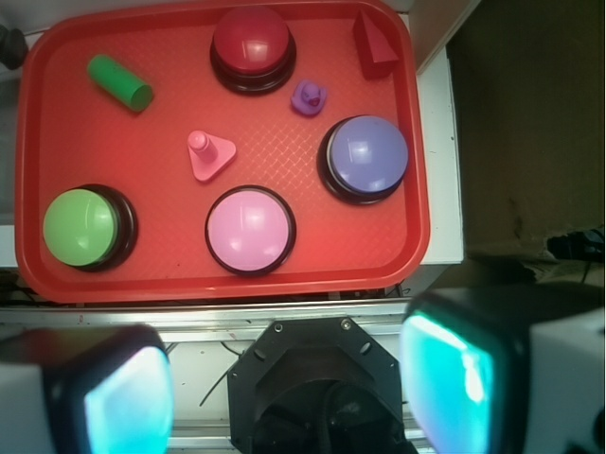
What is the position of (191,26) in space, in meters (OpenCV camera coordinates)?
(-0.095, -0.204, 0.297)

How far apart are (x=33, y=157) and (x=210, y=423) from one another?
306 millimetres

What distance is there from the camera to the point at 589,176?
21.2cm

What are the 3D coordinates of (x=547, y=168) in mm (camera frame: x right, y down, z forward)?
(220, -53, 247)

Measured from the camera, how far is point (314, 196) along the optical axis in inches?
11.32

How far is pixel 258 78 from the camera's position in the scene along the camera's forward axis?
272 millimetres

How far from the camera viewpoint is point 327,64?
0.295 m

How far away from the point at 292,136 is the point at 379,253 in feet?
0.441

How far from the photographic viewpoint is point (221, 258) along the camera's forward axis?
25.8 cm

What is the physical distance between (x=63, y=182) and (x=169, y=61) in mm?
155

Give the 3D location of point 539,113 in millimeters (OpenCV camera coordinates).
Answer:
(215, -101, 247)

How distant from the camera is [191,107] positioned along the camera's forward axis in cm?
29.2

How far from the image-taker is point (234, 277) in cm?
28.4

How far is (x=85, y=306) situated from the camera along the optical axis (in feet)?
0.927

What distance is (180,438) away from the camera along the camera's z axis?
28.0cm

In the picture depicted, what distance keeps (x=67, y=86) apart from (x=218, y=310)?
0.268m

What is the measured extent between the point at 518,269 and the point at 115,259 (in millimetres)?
383

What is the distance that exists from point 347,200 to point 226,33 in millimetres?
178
